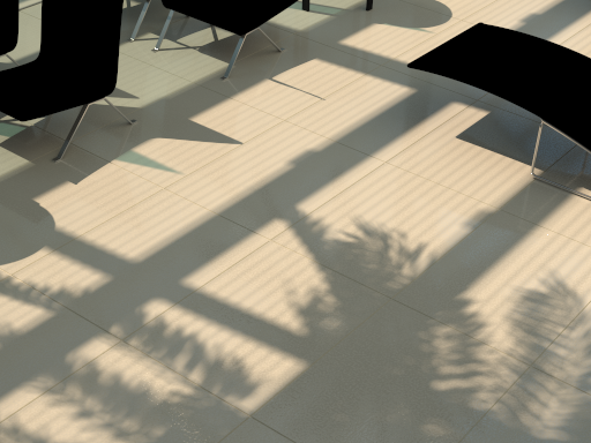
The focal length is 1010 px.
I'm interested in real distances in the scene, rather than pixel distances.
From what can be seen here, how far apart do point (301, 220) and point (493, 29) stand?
7.29 feet

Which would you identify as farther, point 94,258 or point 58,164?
point 58,164

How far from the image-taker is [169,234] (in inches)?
223

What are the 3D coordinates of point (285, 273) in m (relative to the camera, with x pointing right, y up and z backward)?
(-0.05, -0.28, -5.39)

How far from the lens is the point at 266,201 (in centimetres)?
598

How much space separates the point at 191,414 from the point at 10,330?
1.08 m

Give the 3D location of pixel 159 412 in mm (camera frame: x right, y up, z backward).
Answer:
(-612, -861, -4494)

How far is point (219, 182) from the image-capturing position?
6139 millimetres

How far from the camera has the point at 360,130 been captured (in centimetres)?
673

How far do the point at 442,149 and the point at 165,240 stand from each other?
2.00 meters

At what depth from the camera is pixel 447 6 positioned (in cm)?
855

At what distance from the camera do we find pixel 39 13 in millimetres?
8149

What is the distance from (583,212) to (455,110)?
4.59 ft

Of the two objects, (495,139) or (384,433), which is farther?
(495,139)

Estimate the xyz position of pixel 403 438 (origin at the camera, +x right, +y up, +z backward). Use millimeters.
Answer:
(479, -966, -4385)

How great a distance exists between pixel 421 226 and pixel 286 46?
252cm

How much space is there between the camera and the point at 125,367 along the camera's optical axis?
15.6 ft

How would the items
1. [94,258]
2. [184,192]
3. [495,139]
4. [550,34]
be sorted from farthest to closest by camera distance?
[550,34] > [495,139] > [184,192] > [94,258]

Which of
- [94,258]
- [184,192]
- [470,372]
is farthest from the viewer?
[184,192]

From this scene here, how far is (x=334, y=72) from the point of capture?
745cm

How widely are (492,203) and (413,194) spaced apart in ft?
1.55

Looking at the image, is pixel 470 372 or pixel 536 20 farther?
pixel 536 20

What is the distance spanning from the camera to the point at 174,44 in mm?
7753
